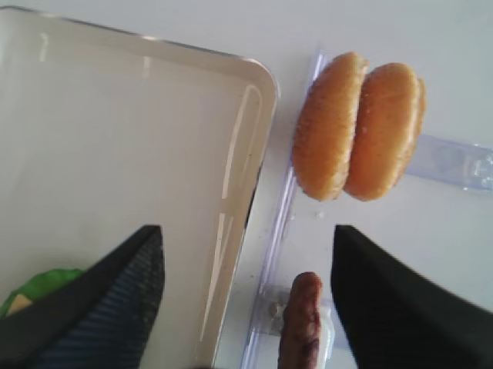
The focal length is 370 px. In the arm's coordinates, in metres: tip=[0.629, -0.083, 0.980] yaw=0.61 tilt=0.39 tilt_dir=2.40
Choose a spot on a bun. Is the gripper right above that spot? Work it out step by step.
Bun: at (324, 134)
Spot straight below the gripper: (266, 203)
Offset right in the image ~ 0.035 m
Offset up in the image ~ 0.046 m
Image right, in the arm's axes = (cos(yaw), sin(yaw)) = (cos(0.61), sin(0.61)) = (0.820, 0.573)
Image up, in the arm's axes = (-sin(yaw), cos(yaw)) = (-0.573, 0.820)
Move = offset right * image right + offset up * image up = 0.035 * (0.820, 0.573) + 0.046 * (-0.573, 0.820) = (0.002, 0.058) m
Goal = tip + move = (0.629, -0.083) + (0.002, 0.058) = (0.631, -0.025) m
Length of the move = sqrt(0.002**2 + 0.058**2) = 0.058 m
Lined up (within 0.02 m)? 0.058 >= 0.02, so no
